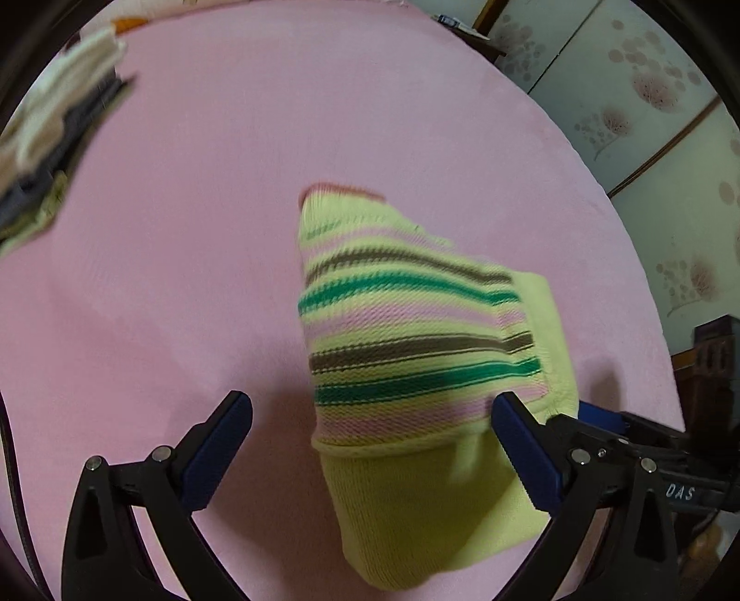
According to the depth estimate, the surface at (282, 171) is 219 mm from the camera.
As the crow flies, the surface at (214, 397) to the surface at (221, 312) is 52 mm.
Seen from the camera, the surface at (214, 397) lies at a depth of 139 mm.
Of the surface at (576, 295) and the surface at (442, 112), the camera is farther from the surface at (442, 112).
